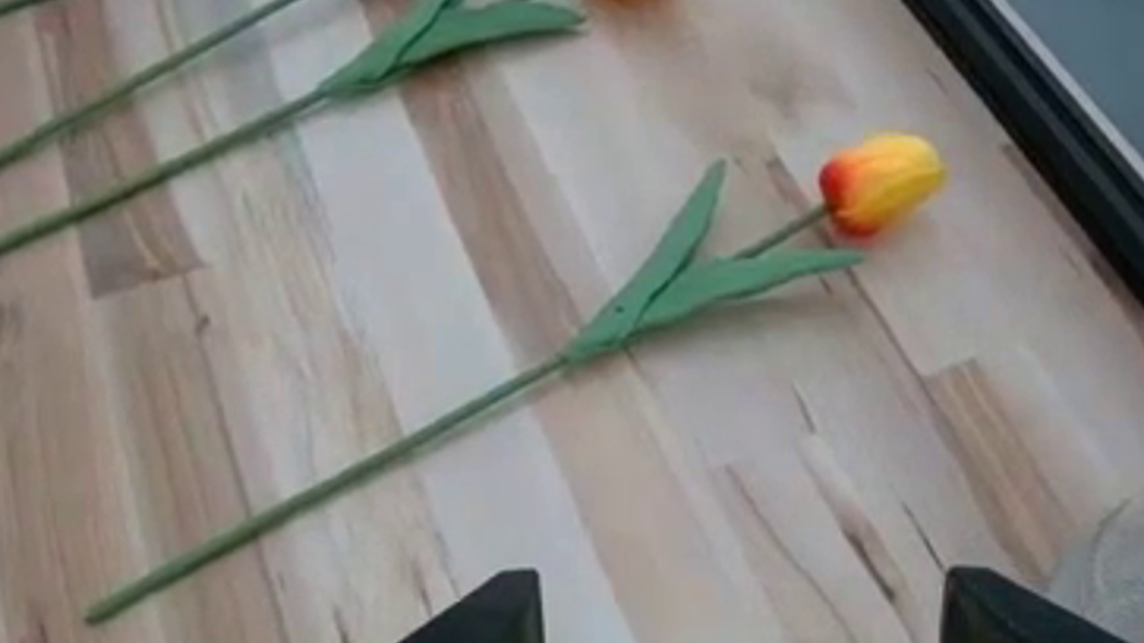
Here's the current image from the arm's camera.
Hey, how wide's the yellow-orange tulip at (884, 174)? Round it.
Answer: ~1 inch
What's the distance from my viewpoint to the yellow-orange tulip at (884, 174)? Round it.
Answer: ~15 inches
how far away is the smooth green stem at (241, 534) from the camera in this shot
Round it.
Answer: ~13 inches
